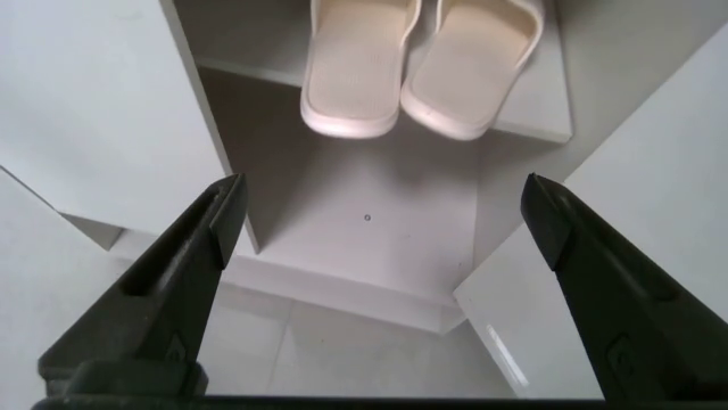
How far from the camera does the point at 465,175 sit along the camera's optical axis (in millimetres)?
542

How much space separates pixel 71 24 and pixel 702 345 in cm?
30.9

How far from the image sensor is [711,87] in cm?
15.2

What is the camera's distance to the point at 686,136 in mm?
172

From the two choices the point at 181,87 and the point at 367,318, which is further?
the point at 367,318

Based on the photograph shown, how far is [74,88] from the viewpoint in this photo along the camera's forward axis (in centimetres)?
26.8

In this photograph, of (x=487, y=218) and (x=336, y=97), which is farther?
(x=487, y=218)

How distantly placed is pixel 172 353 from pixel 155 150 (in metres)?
0.284

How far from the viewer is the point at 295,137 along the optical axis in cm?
55.5

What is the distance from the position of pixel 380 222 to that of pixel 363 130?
9.83 inches

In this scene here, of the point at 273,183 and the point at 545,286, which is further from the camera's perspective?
the point at 273,183

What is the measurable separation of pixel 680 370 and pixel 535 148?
1.004 ft

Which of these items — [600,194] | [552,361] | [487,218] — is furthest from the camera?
[487,218]

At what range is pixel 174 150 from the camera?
0.308 meters

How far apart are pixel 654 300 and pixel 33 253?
30.91 inches

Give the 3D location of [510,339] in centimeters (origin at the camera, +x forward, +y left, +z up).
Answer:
(37.5, -15.1, -14.0)

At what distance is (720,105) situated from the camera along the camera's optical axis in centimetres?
15.6

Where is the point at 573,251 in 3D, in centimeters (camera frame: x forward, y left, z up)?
(9.7, -5.6, -1.3)

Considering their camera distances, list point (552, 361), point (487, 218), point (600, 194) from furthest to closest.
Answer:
point (487, 218), point (552, 361), point (600, 194)

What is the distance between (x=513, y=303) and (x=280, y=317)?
14.52 inches

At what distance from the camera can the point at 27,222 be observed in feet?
2.009

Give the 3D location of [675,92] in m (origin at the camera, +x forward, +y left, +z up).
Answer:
(0.160, -0.137, 0.048)

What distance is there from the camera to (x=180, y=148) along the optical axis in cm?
30.3
